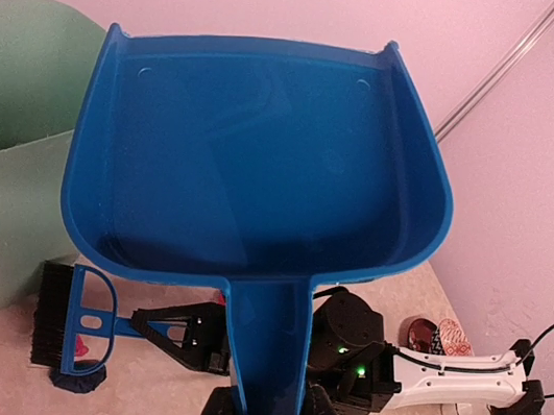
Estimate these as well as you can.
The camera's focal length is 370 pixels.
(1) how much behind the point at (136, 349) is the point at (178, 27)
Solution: 12.1 centimetres
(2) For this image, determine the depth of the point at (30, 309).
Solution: 34.3 centimetres
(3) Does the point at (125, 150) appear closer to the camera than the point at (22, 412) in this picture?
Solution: Yes
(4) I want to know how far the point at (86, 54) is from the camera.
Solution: 31.9 centimetres
